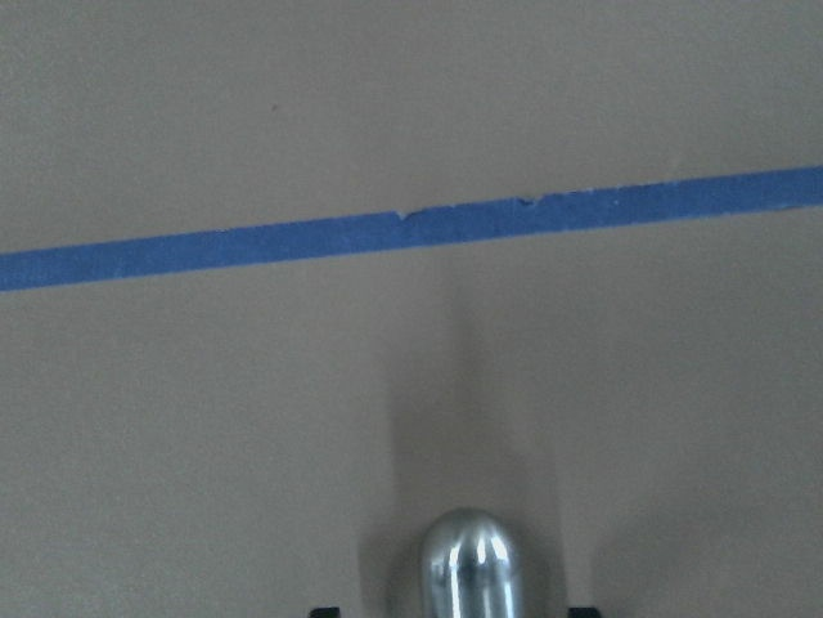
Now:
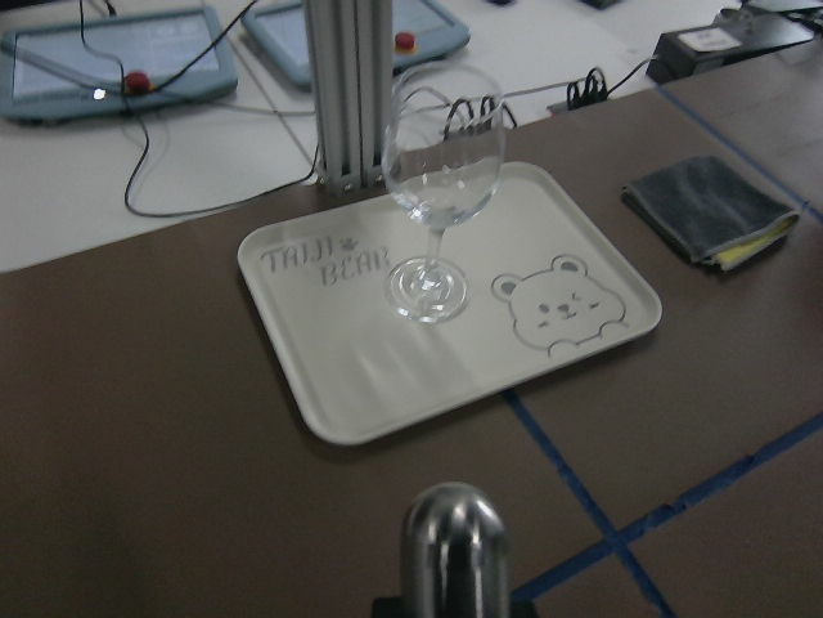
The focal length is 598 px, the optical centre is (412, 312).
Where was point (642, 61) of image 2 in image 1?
out of view
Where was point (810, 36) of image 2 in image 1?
out of view
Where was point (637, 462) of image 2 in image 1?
out of view
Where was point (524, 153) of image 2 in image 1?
out of view
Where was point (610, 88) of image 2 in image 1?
out of view
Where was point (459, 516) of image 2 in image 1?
moved
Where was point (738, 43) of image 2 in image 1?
out of view
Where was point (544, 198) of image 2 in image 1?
out of view
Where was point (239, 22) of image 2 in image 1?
out of view
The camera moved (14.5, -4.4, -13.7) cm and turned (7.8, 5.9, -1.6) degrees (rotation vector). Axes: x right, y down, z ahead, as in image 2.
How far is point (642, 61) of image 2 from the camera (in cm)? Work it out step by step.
Match in image 1: out of view, so can't triangulate
Depth ≈ 89.3 cm
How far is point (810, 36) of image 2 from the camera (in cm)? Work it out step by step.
Match in image 1: out of view, so can't triangulate
Depth ≈ 84.5 cm
